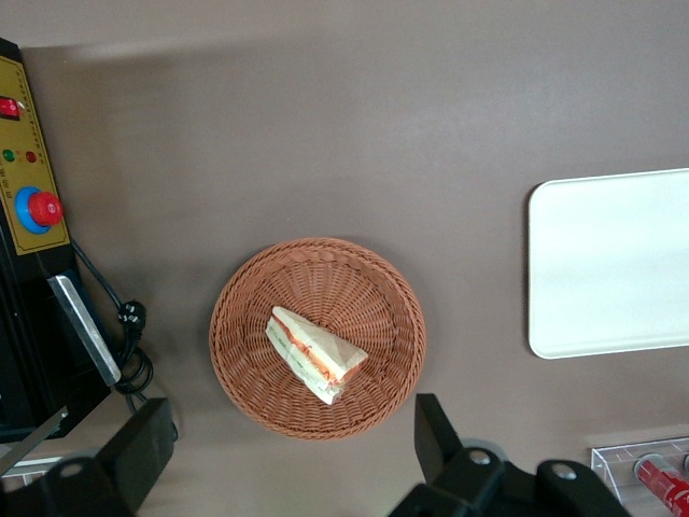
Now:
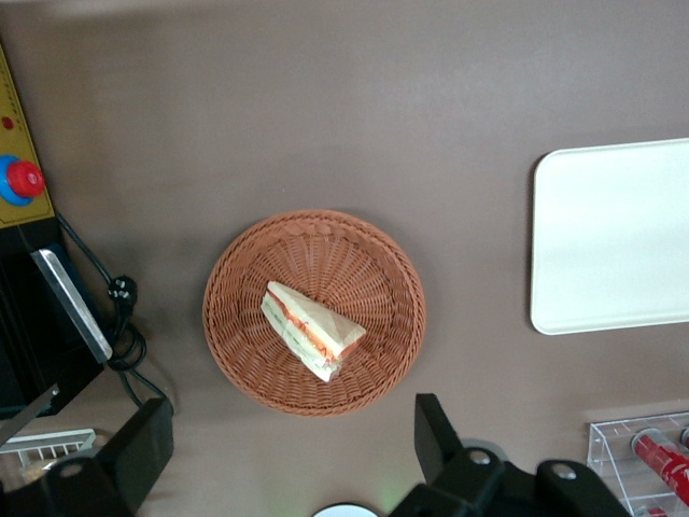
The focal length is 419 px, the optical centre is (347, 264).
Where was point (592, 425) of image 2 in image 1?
[594, 451]
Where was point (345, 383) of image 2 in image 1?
[347, 407]
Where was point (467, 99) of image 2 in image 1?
[463, 133]
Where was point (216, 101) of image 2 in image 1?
[226, 136]
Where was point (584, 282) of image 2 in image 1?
[580, 307]
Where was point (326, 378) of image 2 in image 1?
[329, 401]
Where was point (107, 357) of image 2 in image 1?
[115, 379]
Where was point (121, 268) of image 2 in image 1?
[131, 293]
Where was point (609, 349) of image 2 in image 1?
[608, 373]
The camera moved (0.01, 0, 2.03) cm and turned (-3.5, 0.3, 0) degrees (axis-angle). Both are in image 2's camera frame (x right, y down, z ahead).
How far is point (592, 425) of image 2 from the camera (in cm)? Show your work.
Same point in image 1: (594, 451)
Lens distortion: small
Without the rotation = (594, 451) rotated by (3.5, -0.3, 0) degrees = (585, 421)
Disparity in x = 585 - 592 = -7 px, too small to triangulate
Depth by eye ≈ 66.3 cm
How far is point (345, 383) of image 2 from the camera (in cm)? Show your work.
Same point in image 1: (347, 407)
Lens distortion: small
Without the rotation = (347, 407) rotated by (3.5, -0.3, 0) degrees = (345, 379)
Disparity in y = 379 - 383 = -4 px, too small to triangulate
Depth by eye ≈ 60.6 cm
